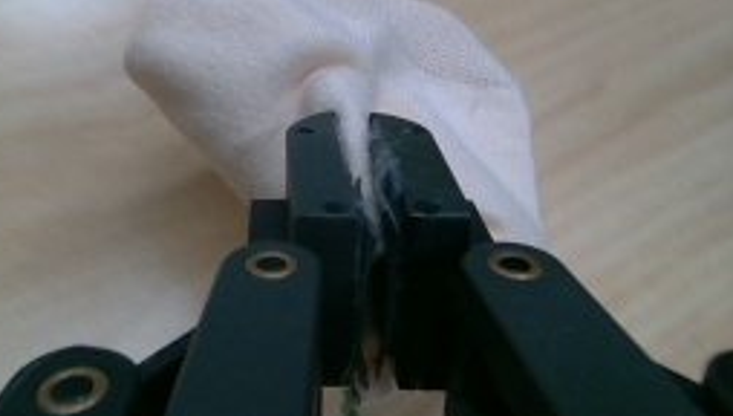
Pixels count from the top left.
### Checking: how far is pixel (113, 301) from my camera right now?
0.131 m

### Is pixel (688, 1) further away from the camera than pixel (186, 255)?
yes

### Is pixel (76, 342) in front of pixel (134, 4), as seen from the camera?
yes

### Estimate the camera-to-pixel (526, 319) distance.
0.067 m

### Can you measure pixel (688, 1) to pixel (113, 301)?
0.234 m

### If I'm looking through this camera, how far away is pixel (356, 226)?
0.078 m

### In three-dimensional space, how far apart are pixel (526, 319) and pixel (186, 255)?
0.094 m

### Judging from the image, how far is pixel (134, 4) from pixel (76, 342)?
0.102 m

